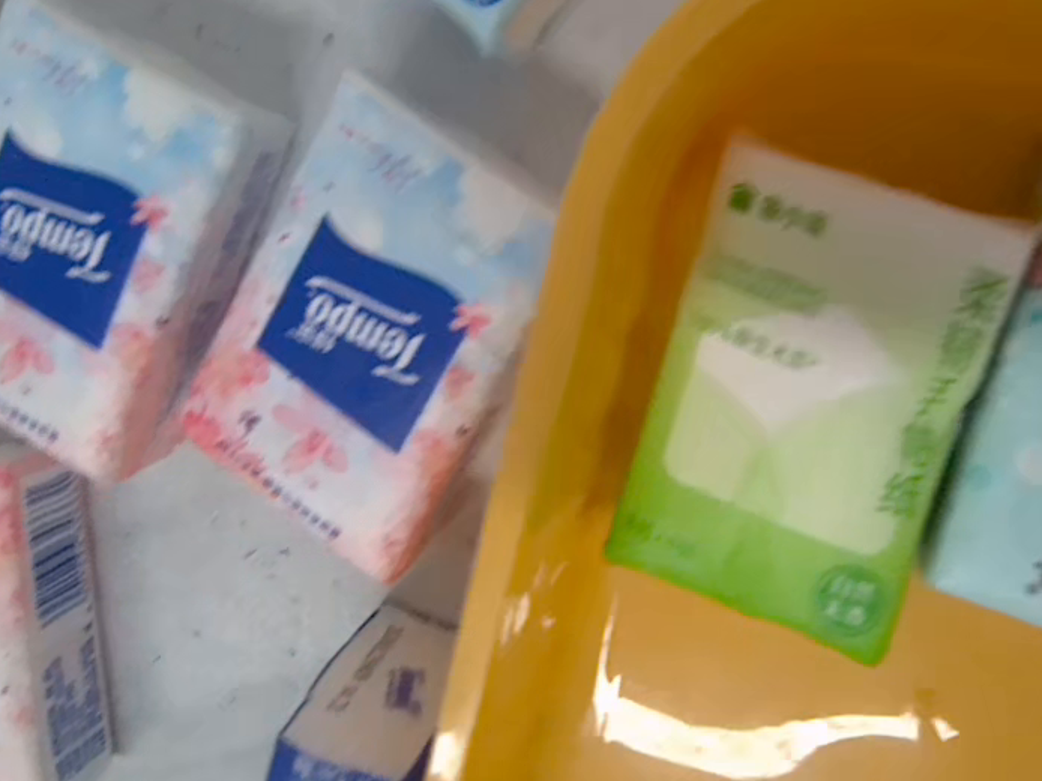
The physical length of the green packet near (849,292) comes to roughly 2.7 inches.
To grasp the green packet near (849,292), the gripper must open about 1.9 inches.
